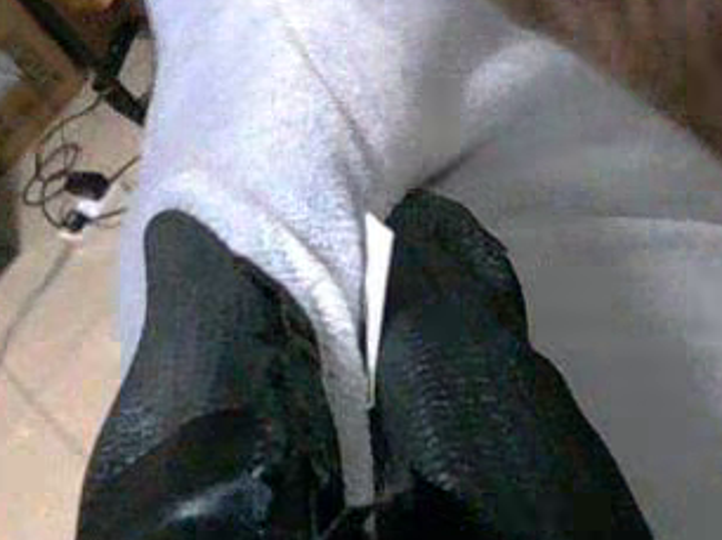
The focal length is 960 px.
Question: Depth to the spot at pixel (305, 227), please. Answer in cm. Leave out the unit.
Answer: 7.8

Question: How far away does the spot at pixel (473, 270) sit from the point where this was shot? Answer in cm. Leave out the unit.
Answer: 7.6

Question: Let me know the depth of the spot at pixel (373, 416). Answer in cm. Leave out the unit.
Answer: 7.0

